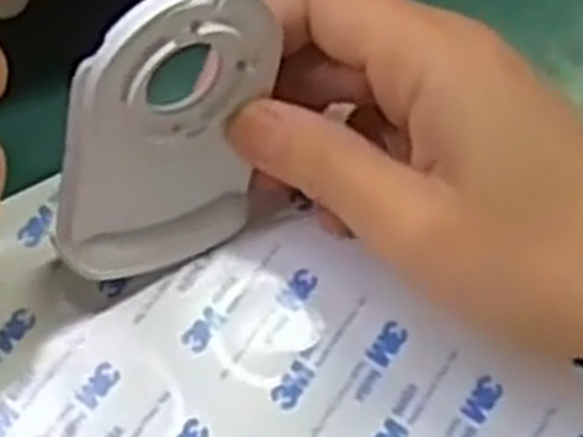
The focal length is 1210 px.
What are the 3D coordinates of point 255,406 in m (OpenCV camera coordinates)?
(-0.010, 0.048, 0.317)

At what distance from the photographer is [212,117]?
30.5 centimetres

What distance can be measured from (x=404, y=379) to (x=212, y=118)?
0.09m

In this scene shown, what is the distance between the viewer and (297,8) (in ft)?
0.98

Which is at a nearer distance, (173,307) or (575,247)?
(575,247)

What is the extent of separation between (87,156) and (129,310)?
0.182 feet

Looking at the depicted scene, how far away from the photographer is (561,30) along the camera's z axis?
370mm

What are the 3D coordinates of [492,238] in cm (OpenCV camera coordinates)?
(4.6, 0.4, 28.4)

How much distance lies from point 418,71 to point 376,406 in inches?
3.53

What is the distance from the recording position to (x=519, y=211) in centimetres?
27.9

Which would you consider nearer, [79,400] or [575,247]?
[575,247]

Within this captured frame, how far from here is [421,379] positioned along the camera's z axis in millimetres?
324

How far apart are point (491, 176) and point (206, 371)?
0.09 m

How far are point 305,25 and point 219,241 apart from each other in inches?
2.66

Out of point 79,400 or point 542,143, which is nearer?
point 542,143

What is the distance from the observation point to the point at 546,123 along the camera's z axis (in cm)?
28.4

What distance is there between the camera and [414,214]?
0.946ft

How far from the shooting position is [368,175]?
11.56 inches

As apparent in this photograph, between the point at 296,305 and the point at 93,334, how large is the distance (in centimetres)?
5.5

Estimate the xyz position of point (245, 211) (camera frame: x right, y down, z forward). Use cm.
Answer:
(-1.3, -0.2, 33.5)

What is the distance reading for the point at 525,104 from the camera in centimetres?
28.2
